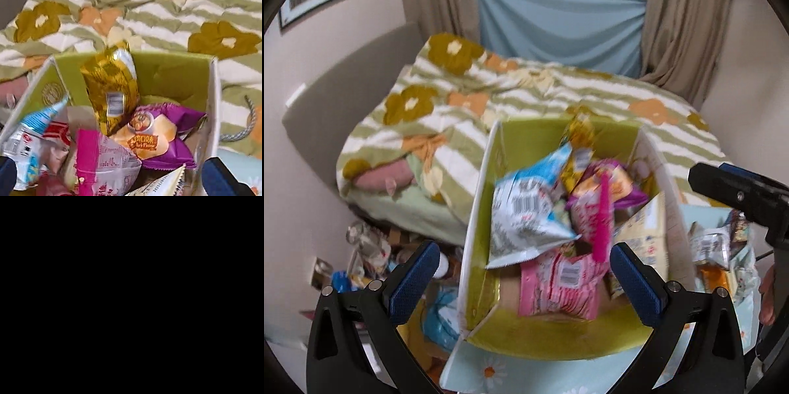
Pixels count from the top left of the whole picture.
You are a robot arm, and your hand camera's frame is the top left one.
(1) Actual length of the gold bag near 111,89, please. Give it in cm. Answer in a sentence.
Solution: Along its longest axis, the gold bag near 111,89 measures 9.6 cm.
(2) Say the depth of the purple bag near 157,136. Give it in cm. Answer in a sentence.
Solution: The z-distance from the camera to the purple bag near 157,136 is 24.6 cm.
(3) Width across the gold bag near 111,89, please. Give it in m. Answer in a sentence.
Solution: From the image, the width of the gold bag near 111,89 is estimated at 0.063 m.
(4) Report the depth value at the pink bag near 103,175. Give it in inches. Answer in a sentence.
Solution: Along the camera's viewing axis, the pink bag near 103,175 is 8.4 in out.
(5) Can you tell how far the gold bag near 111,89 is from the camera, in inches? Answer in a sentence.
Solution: Measured from the camera, the gold bag near 111,89 is 10.4 in away.
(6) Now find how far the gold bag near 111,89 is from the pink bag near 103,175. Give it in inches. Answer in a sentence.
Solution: The distance of the pink bag near 103,175 from the gold bag near 111,89 is about 4.0 in.
